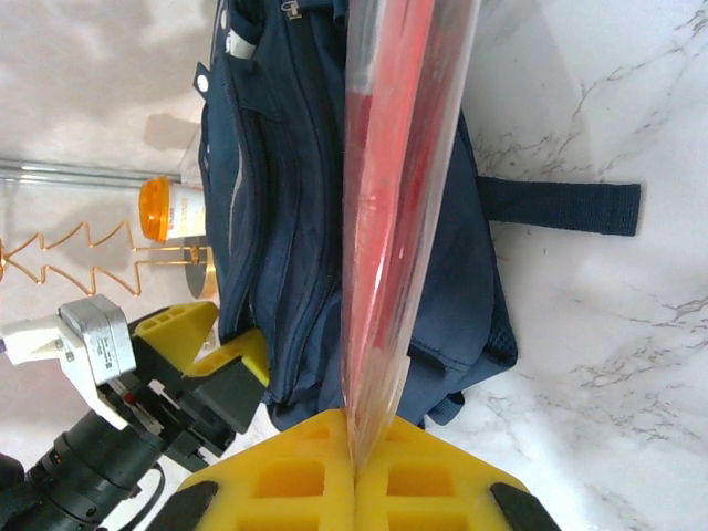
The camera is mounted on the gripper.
Input: Distance of the point at (649, 295) from the lens? Tell me briefly.
Output: The estimated depth of the point at (649, 295) from the camera is 20 centimetres.
Input: From this vantage point, how far off is the point at (559, 424)? Tell me briefly.
Output: From where the picture was taken, the point at (559, 424) is about 23 centimetres away.
Input: Roughly how far is the point at (649, 295) from the point at (559, 424) in the actual scene? Tell me briefly.
Output: From the point at (649, 295) to the point at (559, 424) it is 8 centimetres.
Input: Please report the distance between the lens and the point at (337, 287). Tell me briefly.
Output: The distance between the lens and the point at (337, 287) is 24 centimetres.
